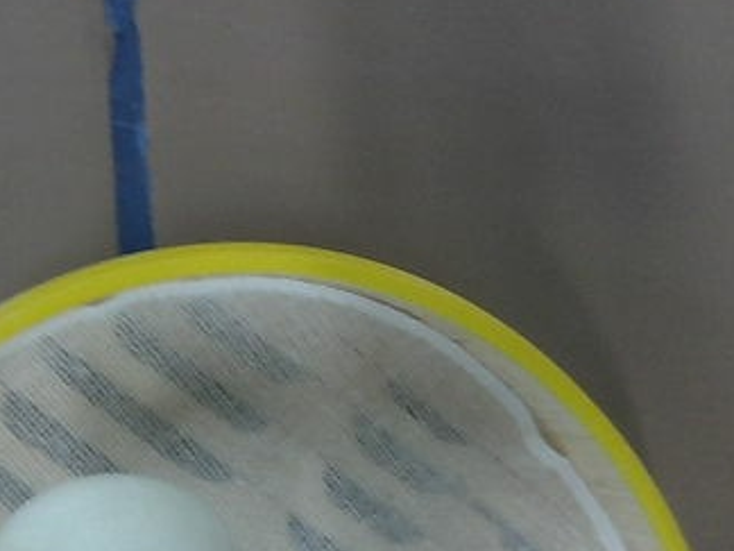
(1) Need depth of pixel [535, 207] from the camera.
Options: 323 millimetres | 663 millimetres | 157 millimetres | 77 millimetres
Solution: 323 millimetres
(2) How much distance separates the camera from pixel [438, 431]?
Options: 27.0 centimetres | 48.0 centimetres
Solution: 27.0 centimetres
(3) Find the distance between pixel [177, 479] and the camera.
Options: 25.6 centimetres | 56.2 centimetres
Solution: 25.6 centimetres
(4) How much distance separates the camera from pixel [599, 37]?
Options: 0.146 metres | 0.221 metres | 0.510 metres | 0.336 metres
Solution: 0.336 metres
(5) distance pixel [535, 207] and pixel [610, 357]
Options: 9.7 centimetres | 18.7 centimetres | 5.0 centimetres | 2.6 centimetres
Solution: 5.0 centimetres
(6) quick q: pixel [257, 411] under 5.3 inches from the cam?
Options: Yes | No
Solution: No
